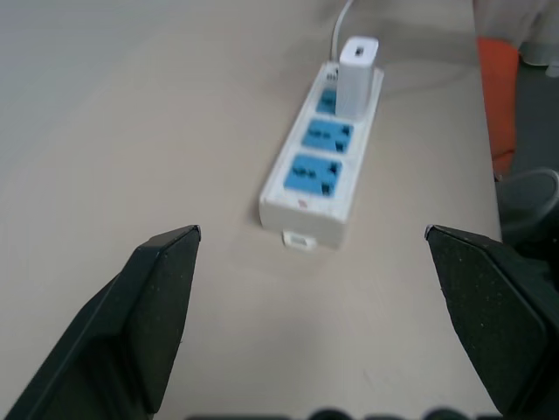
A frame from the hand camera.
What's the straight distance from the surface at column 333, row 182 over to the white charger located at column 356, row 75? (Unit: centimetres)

7.7 cm.

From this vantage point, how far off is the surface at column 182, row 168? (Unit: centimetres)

27.4 cm.

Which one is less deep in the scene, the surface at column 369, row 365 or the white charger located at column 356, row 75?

The surface at column 369, row 365.

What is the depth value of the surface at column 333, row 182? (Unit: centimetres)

22.3 cm.

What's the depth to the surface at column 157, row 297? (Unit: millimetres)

72 mm.

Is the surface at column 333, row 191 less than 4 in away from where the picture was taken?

No.

